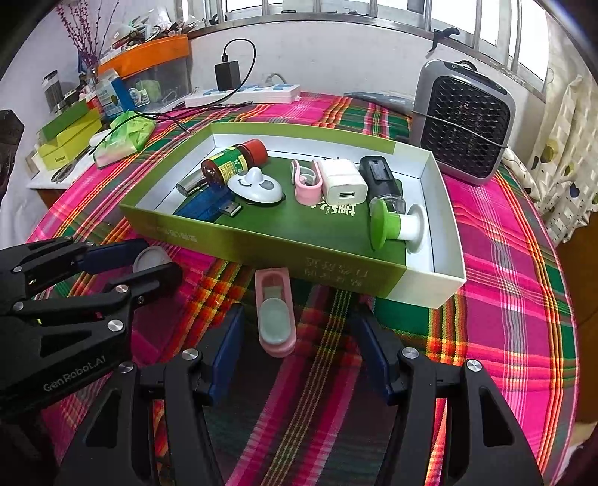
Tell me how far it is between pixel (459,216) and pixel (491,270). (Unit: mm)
Straight line: 59 mm.

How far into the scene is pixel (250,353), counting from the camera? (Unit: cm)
Its depth is about 11.2 cm.

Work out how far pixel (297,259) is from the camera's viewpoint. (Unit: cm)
Pixel (297,259) sits about 12.1 cm away.

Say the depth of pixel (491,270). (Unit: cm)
That's 13.8 cm.

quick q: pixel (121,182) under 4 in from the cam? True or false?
False.

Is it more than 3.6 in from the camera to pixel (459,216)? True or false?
True.

